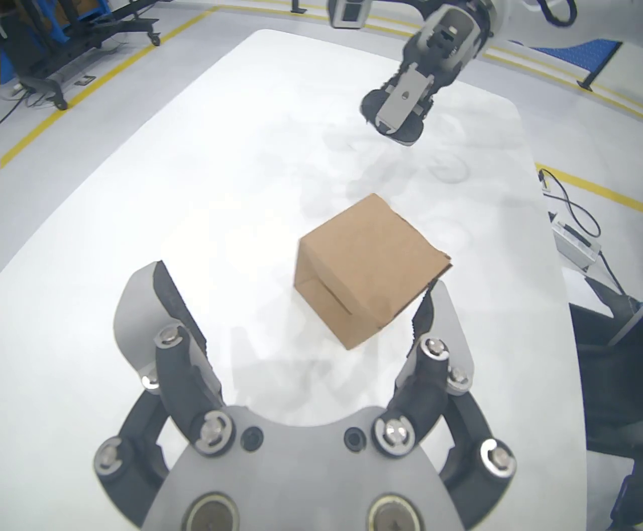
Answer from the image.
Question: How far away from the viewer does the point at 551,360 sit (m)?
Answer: 0.23 m

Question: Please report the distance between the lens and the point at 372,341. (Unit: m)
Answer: 0.22 m

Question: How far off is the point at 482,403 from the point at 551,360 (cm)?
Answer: 10 cm

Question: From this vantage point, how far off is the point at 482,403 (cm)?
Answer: 20 cm

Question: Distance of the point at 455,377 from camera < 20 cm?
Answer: yes

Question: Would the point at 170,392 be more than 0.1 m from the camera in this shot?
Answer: no

